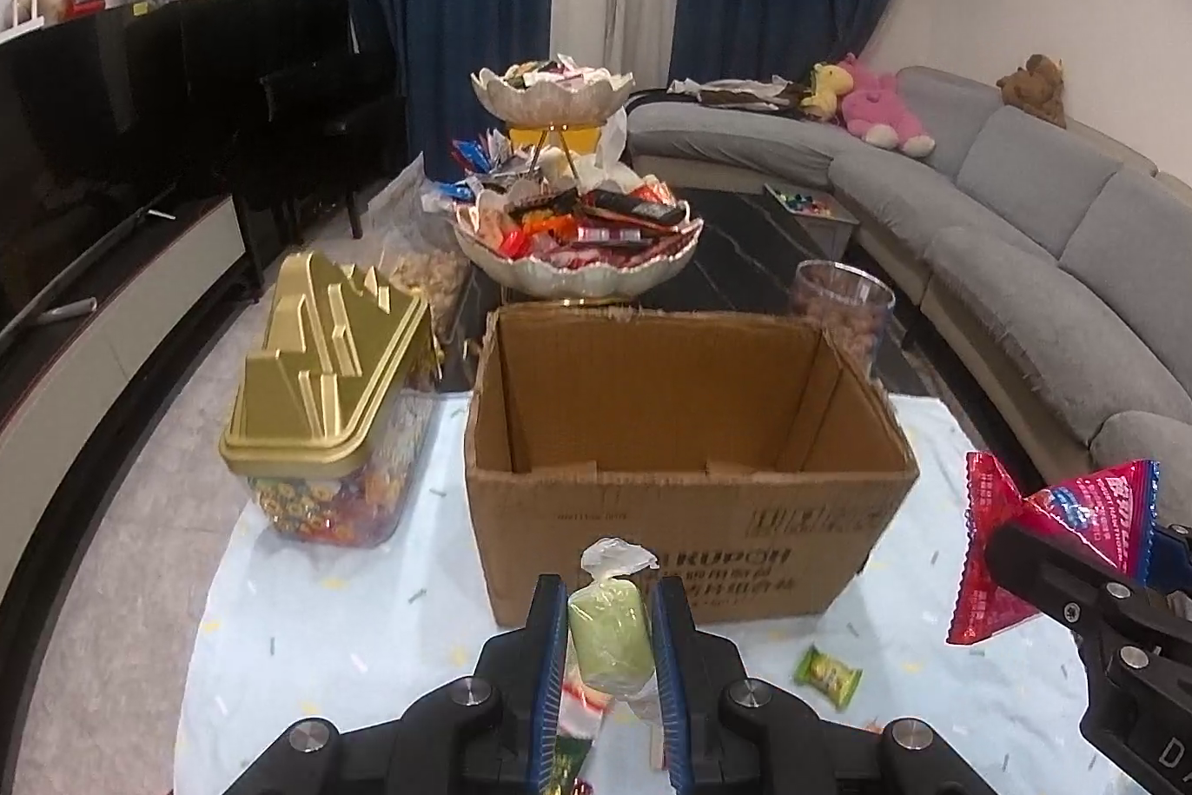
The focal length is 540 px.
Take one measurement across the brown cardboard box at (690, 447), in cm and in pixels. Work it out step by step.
True span ≈ 19.5 cm
Edges: (687, 314), (695, 615)
Apparent span = √((695 - 687)² + (615 - 314)²) = 301 px
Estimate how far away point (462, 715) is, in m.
0.070
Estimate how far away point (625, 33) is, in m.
1.938
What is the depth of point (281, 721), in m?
0.271
